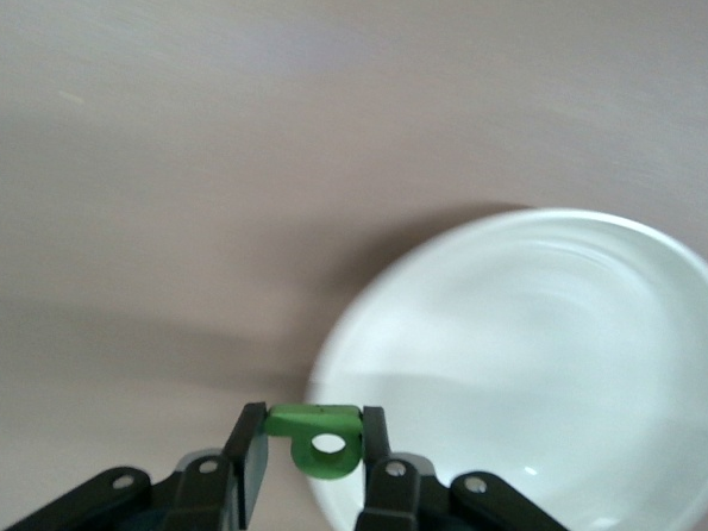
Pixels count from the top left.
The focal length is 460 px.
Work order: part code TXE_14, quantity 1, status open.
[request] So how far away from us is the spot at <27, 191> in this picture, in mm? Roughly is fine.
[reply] 185
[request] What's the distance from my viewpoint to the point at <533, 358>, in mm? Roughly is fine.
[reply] 217
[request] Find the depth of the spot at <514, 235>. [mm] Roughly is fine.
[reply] 188
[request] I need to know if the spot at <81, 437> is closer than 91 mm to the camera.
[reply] Nope
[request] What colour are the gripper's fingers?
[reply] The gripper's fingers are black.
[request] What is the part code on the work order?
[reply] TXE_14
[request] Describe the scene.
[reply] A black two-fingered gripper holds a small green piece with a round hole through it. Behind it is a round white dish, partly cut off by the edge of the photo. The dish rests on a plain, pale greyish-beige surface with soft shadows.
